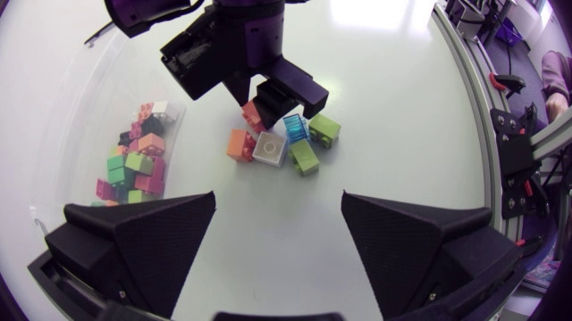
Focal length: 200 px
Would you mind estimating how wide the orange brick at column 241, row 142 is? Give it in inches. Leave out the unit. 1.2
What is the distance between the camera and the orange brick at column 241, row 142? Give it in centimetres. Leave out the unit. 22.7
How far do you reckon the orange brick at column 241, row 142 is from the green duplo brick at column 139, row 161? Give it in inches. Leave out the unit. 5.4
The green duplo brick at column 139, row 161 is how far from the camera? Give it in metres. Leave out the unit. 0.216
